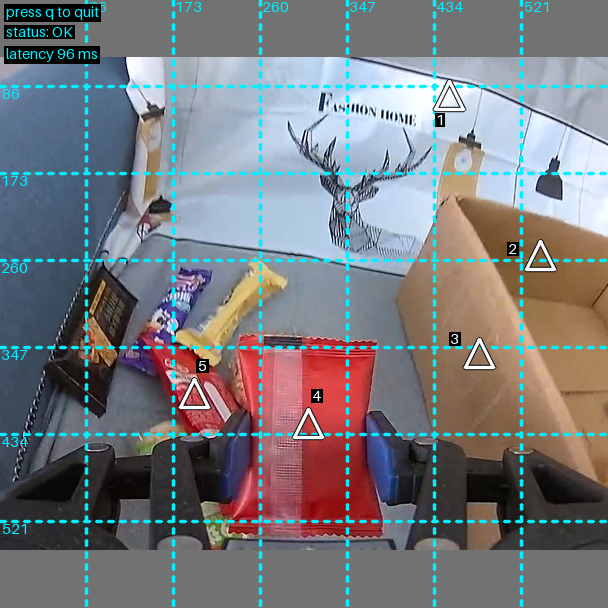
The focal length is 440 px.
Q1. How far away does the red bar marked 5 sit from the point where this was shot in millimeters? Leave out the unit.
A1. 271

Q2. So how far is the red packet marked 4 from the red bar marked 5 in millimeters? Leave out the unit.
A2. 148

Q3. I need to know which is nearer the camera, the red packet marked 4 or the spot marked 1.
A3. red packet marked 4

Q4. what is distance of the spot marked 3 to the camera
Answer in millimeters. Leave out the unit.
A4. 282

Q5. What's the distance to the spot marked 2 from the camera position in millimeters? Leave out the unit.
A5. 408

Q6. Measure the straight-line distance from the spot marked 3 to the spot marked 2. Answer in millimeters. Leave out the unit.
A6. 198

